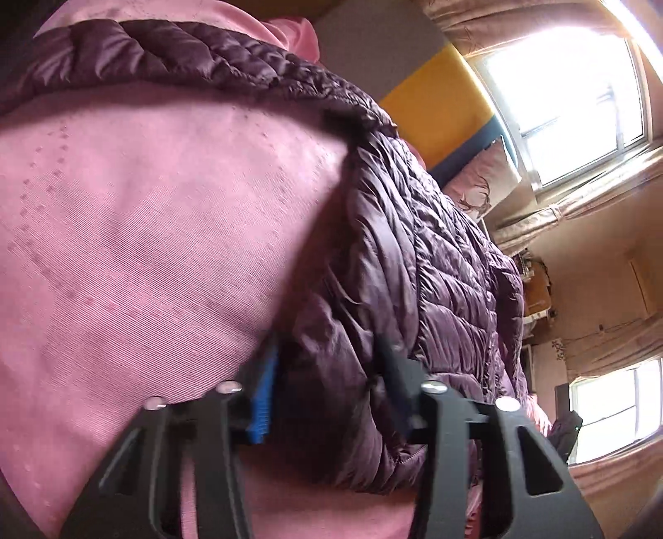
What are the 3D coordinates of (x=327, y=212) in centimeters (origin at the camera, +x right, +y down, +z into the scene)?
(-0.3, -4.8, 19.1)

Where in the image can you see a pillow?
(481,183)

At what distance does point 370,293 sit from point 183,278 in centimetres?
9.1

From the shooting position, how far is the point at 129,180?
9.7 centimetres

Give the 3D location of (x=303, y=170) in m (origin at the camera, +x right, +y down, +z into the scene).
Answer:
(-0.022, -0.086, 0.194)

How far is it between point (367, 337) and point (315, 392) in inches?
1.39

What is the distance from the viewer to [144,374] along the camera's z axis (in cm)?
7.8

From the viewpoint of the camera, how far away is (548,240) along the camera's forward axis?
1684 millimetres

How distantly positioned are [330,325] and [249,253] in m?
0.062

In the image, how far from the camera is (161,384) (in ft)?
0.268

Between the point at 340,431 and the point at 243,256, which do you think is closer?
the point at 340,431

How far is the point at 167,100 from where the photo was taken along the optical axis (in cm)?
12.7

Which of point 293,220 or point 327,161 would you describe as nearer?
point 293,220

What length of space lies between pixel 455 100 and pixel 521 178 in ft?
3.093

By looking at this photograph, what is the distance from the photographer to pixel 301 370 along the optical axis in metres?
0.100

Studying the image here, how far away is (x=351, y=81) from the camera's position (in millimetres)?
745

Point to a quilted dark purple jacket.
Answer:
(414, 249)

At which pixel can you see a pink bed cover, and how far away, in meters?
(145, 228), 0.099 meters

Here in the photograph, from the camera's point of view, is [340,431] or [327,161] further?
[327,161]

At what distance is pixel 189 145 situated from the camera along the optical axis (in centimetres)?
13.1
